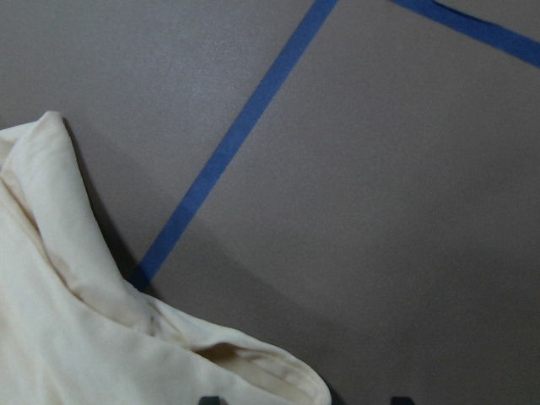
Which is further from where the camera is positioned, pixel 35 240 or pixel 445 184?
pixel 35 240

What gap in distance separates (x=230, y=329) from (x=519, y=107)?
15.3 centimetres

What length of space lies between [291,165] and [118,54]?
118mm

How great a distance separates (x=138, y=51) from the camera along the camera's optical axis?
0.211 metres

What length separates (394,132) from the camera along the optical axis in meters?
0.171

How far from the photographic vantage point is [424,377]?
153mm

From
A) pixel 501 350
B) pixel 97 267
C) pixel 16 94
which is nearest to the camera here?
pixel 501 350

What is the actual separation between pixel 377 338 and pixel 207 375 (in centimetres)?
7.2

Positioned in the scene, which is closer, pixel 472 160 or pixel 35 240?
pixel 472 160

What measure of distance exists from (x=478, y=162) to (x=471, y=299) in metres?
0.055

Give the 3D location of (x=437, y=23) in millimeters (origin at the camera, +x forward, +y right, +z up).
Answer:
(174, 74, 80)

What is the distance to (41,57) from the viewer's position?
226 mm

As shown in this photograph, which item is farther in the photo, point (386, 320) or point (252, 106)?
point (252, 106)

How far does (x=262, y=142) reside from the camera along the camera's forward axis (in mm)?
185

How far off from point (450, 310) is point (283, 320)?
0.068 m

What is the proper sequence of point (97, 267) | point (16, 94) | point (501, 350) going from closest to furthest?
point (501, 350) → point (97, 267) → point (16, 94)

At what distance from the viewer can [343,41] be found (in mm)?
184

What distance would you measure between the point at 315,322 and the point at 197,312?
54 mm

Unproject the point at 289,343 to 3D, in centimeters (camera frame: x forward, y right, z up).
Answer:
(16.7, 0.8, -6.1)

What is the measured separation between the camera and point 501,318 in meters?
0.150

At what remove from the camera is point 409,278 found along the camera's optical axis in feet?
0.525

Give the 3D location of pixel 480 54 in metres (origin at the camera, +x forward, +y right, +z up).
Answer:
(0.168, 0.090, 0.063)

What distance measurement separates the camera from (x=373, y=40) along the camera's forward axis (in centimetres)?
18.0
